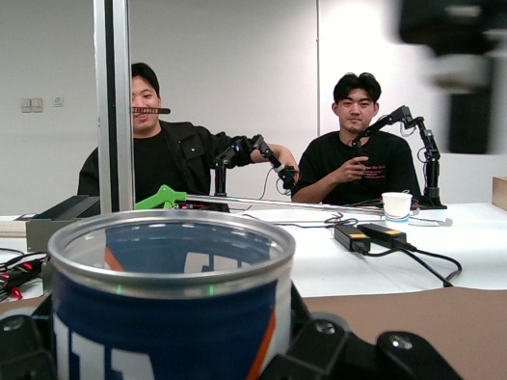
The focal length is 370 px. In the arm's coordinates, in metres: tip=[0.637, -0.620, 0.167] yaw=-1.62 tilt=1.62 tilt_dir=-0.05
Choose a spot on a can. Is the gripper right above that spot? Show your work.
Can: pixel (170, 299)
Going straight down, the gripper lands at: (181, 302)
Error right in the image ≈ 0.004 m
Error up in the image ≈ -0.076 m
Image right, in the arm's axes = (cos(yaw), sin(yaw)) = (cos(-1.62), sin(-1.62)) = (-0.049, -0.999)
Image up, in the arm's axes = (-sin(yaw), cos(yaw)) = (0.999, -0.049)
Move = error right * image right + error up * image up = 0.004 * (-0.049, -0.999) + (-0.076) * (0.999, -0.049) = (-0.076, 0.000) m
New position = tip + move = (0.637, -0.620) + (-0.076, 0.000) = (0.561, -0.620) m
Length of the move = sqrt((-0.076)^2 + 0.000^2) = 0.076 m
Lined up (within 0.02 m)? 0.076 >= 0.02, so no
